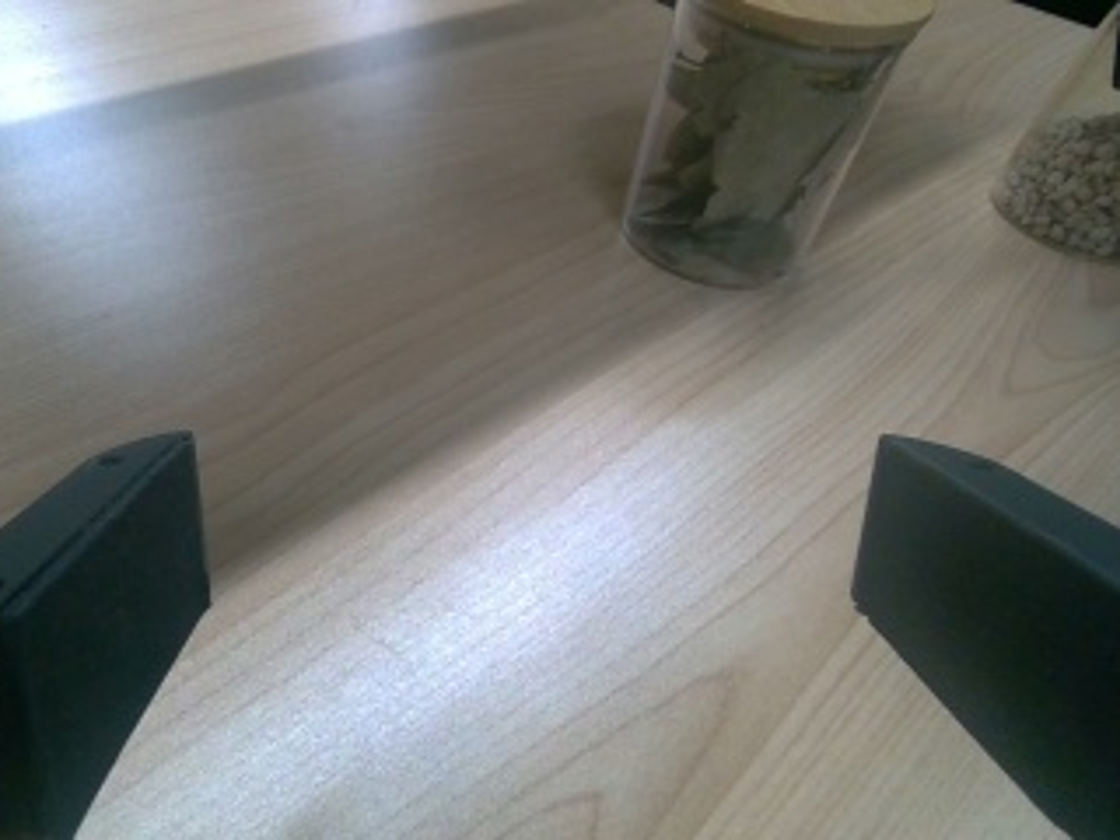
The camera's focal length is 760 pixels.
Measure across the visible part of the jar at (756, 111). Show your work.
Actual size ≈ 6.0 cm
Edges: (667, 64), (849, 161)
Apparent size = √((849 - 667)² + (161 - 64)²) = 206 px
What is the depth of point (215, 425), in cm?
19.4
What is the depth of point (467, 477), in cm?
18.9
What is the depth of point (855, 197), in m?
0.294
